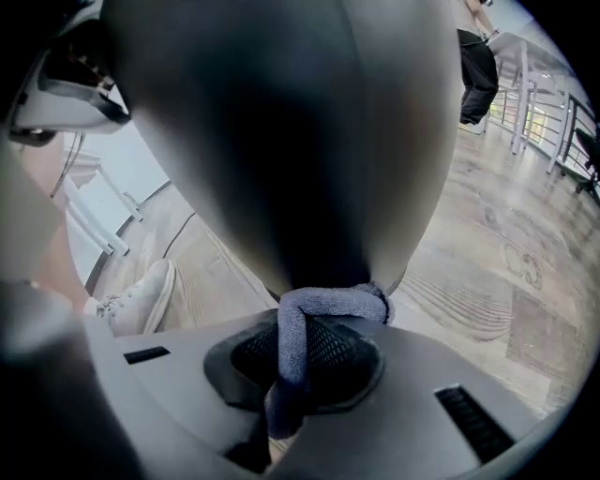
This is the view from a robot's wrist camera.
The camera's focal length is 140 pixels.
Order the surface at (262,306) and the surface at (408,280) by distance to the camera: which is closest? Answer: The surface at (408,280).
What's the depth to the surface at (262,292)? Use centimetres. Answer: 18.1 cm.
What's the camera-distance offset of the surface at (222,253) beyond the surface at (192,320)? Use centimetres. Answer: 8.6 cm.
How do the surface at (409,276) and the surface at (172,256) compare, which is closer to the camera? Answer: The surface at (409,276).
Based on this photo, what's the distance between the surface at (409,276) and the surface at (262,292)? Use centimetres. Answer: 18.7 cm.
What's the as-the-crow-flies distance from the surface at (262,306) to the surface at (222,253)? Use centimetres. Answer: 15.0 cm.
